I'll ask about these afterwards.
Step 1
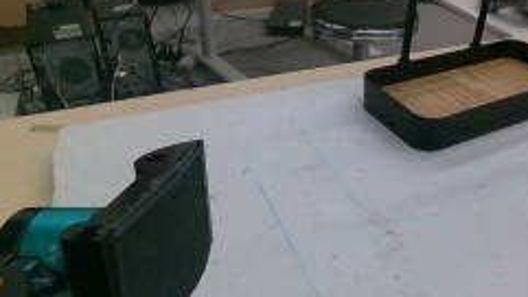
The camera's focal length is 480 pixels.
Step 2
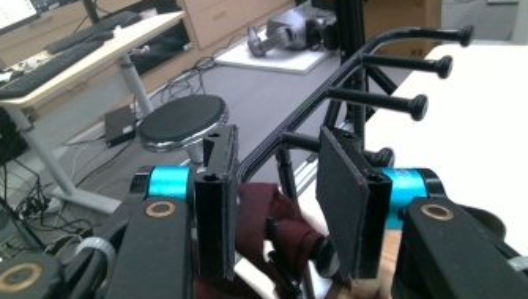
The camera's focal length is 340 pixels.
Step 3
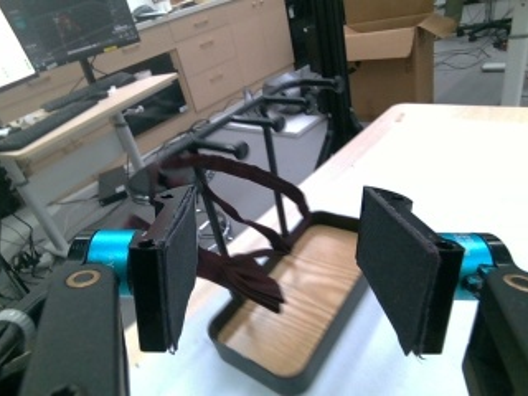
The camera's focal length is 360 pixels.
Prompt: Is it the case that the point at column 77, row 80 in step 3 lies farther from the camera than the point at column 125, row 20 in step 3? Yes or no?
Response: yes

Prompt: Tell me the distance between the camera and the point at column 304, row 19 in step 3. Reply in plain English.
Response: The point at column 304, row 19 in step 3 lies at roughly 138.4 in from the camera.

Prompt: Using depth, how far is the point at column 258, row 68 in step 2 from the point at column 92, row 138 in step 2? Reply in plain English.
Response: Going straight from the point at column 258, row 68 in step 2 to the point at column 92, row 138 in step 2 covers 46.8 in.

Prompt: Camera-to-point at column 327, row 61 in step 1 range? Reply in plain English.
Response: As far as I can tell, the point at column 327, row 61 in step 1 is 79.5 in from the camera.

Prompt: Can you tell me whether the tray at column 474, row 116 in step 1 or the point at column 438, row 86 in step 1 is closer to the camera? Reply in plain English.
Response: Between the point at column 438, row 86 in step 1 and the tray at column 474, row 116 in step 1, the nearer to the camera turns out to be the tray at column 474, row 116 in step 1.

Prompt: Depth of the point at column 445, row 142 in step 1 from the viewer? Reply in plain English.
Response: The camera is separated from the point at column 445, row 142 in step 1 by 14.0 in.

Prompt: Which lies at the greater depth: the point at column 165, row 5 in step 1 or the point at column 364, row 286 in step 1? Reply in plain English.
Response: Checking the point at column 165, row 5 in step 1 against the point at column 364, row 286 in step 1, the farther from the camera turns out to be the point at column 165, row 5 in step 1.

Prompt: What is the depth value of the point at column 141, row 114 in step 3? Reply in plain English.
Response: The scene depth at the point at column 141, row 114 in step 3 is 98.5 in.

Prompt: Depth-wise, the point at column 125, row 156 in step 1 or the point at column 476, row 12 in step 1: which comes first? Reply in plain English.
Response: Of the point at column 125, row 156 in step 1 and the point at column 476, row 12 in step 1, the one in front from the camera's view is the point at column 125, row 156 in step 1.

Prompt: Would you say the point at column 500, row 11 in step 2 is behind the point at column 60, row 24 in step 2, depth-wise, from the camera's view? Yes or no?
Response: yes

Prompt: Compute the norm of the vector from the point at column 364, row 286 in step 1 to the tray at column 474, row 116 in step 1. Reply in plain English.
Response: The real-world distance between the point at column 364, row 286 in step 1 and the tray at column 474, row 116 in step 1 is approximately 7.1 in.

